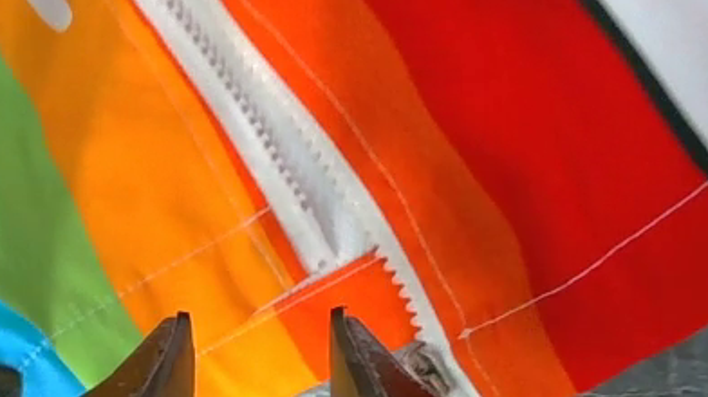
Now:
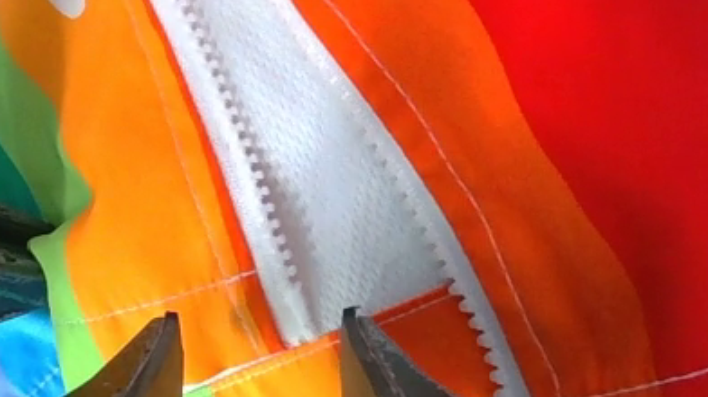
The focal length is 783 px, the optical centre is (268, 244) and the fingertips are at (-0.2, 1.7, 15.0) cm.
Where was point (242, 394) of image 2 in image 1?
[208, 362]
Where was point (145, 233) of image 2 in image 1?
[139, 209]
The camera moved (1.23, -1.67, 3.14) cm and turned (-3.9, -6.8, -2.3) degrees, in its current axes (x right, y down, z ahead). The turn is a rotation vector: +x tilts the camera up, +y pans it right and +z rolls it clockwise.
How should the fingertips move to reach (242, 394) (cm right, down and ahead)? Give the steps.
In image 1: (208, 362)
Lens distortion: small
Corrected for the turn = (208, 362) rotated by (3.9, 6.8, 2.3) degrees = (298, 307)
Shift in y = 307 - 394 = -87 px
Pixels from centre = 307 - 244 = 63 px
Depth = (focal length · move down - pixels from centre · move ahead) / shift = (783 · (-1.67) - 63 · 3.14) / (-87) = (-1307.61 - 197.82) / (-87) = -1505.43 / (-87) = 17.3 cm
Right of the camera = (x - centre x) · depth / focal length = (242 - 268) · 17.3 / 783 = -0.6 cm
Down from the camera = (y - centre y) · depth / focal length = (394 - 244) · 17.3 / 783 = 3.3 cm
From the fingertips = (right, down, depth) - fingertips = (-0.6, 3.3, 17.3) - (-0.2, 1.7, 15.0) = (-0.4, 1.6, 2.3) cm
If I closed now, would that point be between the fingertips? no
